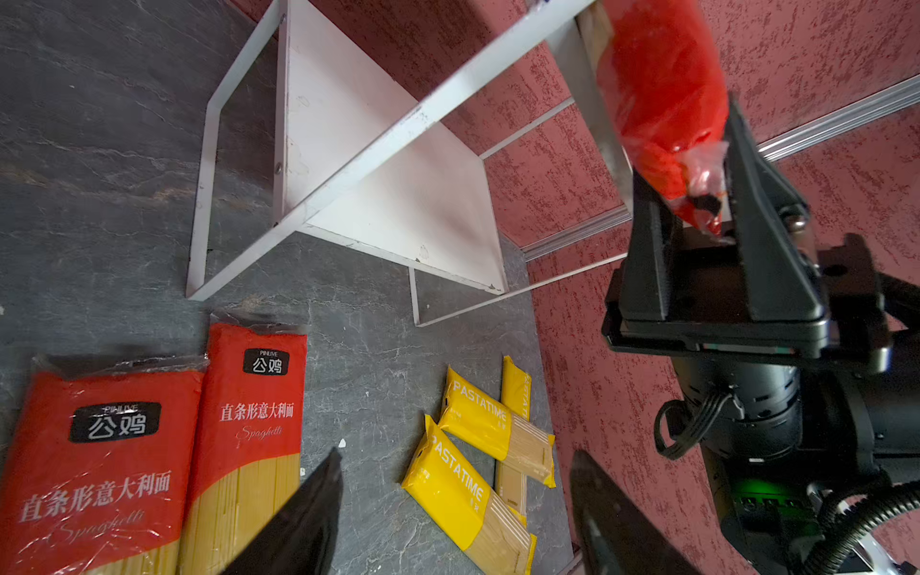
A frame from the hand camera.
### Measured horizontally, which side edge of the photo is a longer distance from the red pack near x=100, y=452: right or left?
Right.

### If the red pack near x=100, y=452 were pushed straight away from the yellow PASTATIME pack near x=474, y=416, which way would it move from the camera's view, left or right?
Left.

### When rendering a z-buffer whose values increase with distance from the camera, which has the smaller value, the red pack near x=100, y=452 or the yellow PASTATIME pack near x=474, y=416?
The red pack.

### Suppose we store range-from-camera for the yellow PASTATIME pack near x=474, y=416 and the red pack near x=100, y=452. Which gets the maximum of the two ranges, the yellow PASTATIME pack near x=474, y=416 or the red pack near x=100, y=452?
The yellow PASTATIME pack.

